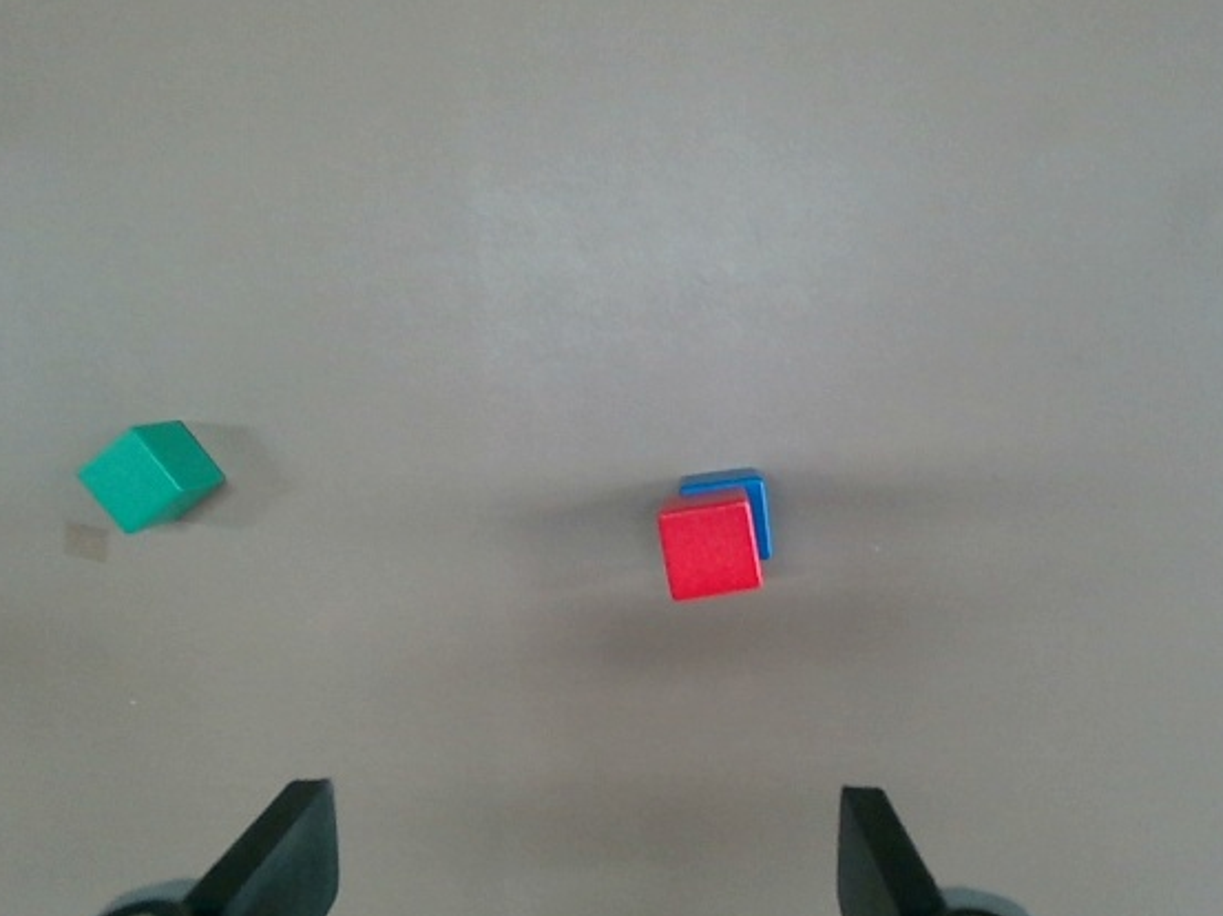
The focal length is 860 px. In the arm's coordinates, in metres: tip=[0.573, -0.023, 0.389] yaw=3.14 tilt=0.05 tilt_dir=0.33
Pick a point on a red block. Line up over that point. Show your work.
Red block: at (706, 532)
Spot straight below the gripper: (658, 504)
Offset right in the picture ≈ 0.028 m
Offset up in the picture ≈ 0.000 m
Picture right, in the arm's axes = (cos(yaw), sin(yaw)) = (cos(3.14), sin(3.14)) = (-1.000, 0.002)
Picture up, in the arm's axes = (-sin(yaw), cos(yaw)) = (-0.002, -1.000)
Move = offset right · picture right + offset up · picture up = 0.028 · (-1.000, 0.002) + 0.000 · (-0.002, -1.000) = (-0.028, 0.000) m
Target = tip + move = (0.573, -0.023) + (-0.028, 0.000) = (0.545, -0.023) m
Length of the move = √((-0.028)² + 0.000²) = 0.028 m
Lined up already (within 0.02 m)? 0.028 ≥ 0.02, so no
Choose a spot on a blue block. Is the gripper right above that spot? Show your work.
Blue block: at (746, 479)
Spot straight below the gripper: (658, 504)
Offset right in the picture ≈ 0.053 m
Offset up in the picture ≈ 0.021 m
Picture right, in the arm's axes = (cos(yaw), sin(yaw)) = (cos(3.14), sin(3.14)) = (-1.000, 0.002)
Picture up, in the arm's axes = (-sin(yaw), cos(yaw)) = (-0.002, -1.000)
Move = offset right · picture right + offset up · picture up = 0.053 · (-1.000, 0.002) + 0.021 · (-0.002, -1.000) = (-0.053, -0.021) m
Target = tip + move = (0.573, -0.023) + (-0.053, -0.021) = (0.520, -0.044) m
Length of the move = √((-0.053)² + (-0.021)²) = 0.057 m
Lined up (within 0.02 m)? 0.057 ≥ 0.02, so no
